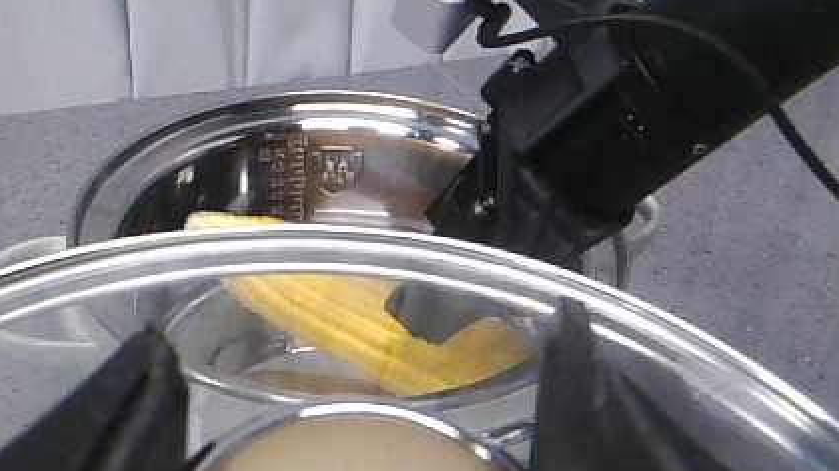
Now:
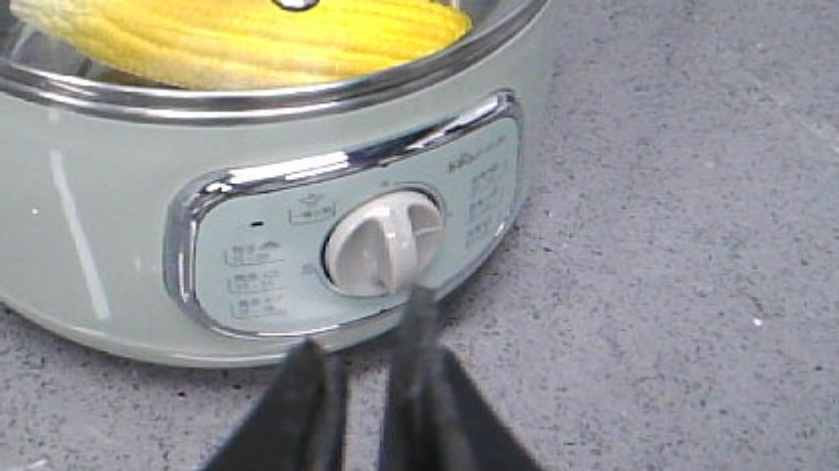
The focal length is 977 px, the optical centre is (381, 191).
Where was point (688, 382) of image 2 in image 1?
out of view
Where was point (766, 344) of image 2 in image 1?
out of view
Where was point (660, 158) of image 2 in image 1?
hidden
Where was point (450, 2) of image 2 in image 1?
hidden
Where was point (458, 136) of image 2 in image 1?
hidden
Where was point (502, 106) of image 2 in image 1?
hidden
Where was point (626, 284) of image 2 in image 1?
out of view
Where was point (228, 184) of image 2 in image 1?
hidden
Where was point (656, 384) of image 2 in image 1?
out of view
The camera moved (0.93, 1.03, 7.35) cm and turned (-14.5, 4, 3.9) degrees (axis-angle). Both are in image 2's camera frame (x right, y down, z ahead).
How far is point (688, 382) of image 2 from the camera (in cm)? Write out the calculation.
In image 1: out of view, so can't triangulate
Estimated depth ≈ 36.5 cm
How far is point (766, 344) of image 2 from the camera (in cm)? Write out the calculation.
In image 1: out of view, so can't triangulate
Estimated depth ≈ 37.9 cm
